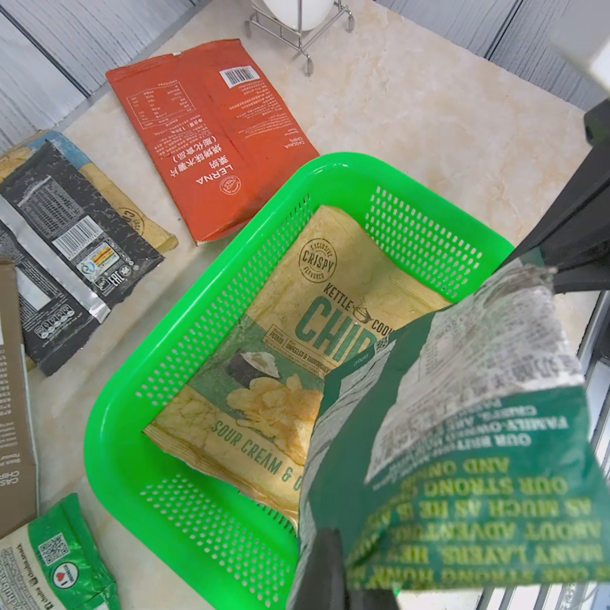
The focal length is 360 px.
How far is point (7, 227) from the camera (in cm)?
36.3
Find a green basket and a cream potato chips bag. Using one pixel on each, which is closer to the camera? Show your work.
Green basket: at (223, 540), depth ≈ 28.8 cm
Cream potato chips bag: at (337, 295), depth ≈ 39.9 cm
Compare the depths: 28.8 < 39.9
Closer: green basket
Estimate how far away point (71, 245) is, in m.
0.368
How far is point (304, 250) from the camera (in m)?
0.377
